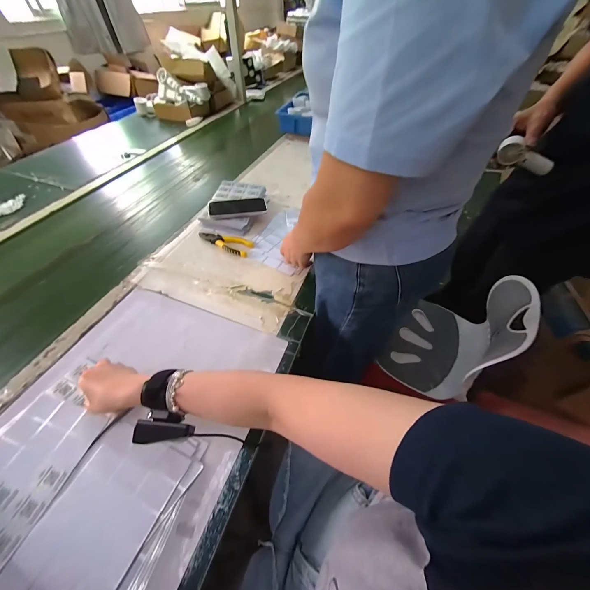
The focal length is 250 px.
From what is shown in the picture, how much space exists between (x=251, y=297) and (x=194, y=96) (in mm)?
1233

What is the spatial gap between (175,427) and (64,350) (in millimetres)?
334

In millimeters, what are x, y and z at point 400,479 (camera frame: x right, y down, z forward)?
(73, 129, 175)

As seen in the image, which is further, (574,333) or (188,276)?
(574,333)

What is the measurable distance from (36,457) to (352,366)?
0.551 meters

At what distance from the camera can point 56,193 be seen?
0.833m

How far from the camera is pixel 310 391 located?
271 mm

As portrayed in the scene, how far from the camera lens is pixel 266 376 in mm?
287

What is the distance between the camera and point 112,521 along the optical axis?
12.55 inches

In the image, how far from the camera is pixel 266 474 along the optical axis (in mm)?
530

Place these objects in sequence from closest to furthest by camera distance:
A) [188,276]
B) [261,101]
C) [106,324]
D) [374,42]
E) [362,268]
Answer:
[374,42] → [362,268] → [106,324] → [188,276] → [261,101]

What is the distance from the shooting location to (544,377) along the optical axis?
952 millimetres

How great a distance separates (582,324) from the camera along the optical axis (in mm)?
807

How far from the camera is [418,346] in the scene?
0.795 metres

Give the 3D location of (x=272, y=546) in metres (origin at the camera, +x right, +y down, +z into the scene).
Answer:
(-0.037, 0.421, 0.419)

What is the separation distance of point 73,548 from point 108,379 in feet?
0.633

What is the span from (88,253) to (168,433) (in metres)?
0.623

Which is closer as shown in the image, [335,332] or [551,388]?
[335,332]

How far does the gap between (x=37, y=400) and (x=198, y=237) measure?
0.457m

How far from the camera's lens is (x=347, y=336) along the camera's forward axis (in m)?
0.552

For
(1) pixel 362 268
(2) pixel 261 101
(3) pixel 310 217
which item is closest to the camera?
(3) pixel 310 217

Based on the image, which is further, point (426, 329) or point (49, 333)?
point (426, 329)

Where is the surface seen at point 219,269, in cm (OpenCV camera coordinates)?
(-18.5, -6.3, 61.4)
